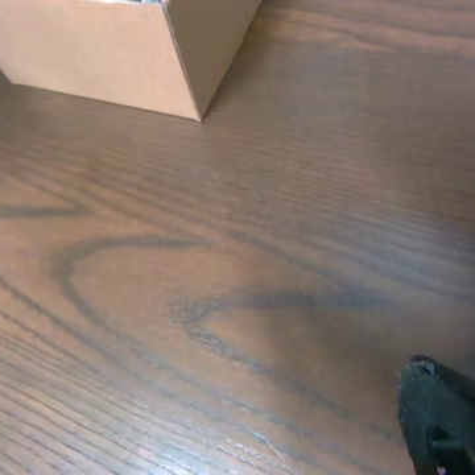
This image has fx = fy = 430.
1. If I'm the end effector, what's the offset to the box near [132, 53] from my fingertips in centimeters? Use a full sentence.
The gripper-frame move from the fingertips to the box is 3.6 centimetres to the left, 6.4 centimetres up and 22.9 centimetres forward.
